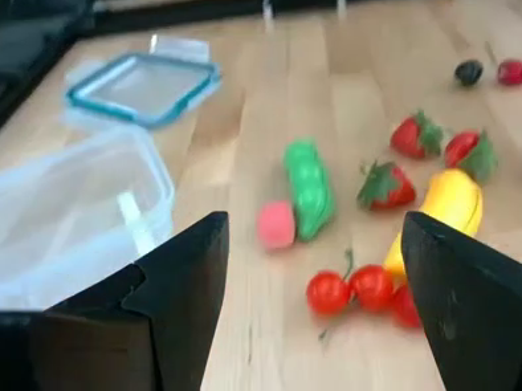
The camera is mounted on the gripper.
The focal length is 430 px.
Setting something down next to the green pea pod but not between the green pea pod and the yellow banana, which side of the green pea pod should it go, right or left?
Left.
If this photo were flipped left-to-right, would the strawberry at x=417, y=134 be to the left or right of the green pea pod?
Left.
If the gripper slid straight sideways into the yellow banana, which side of the yellow banana, as the camera sees it, would not take the hit, left or right?
Right.
Suppose the planner mirrors the frame horizontally. Which side, left or right, holds the strawberry at x=417, y=134?
Left.
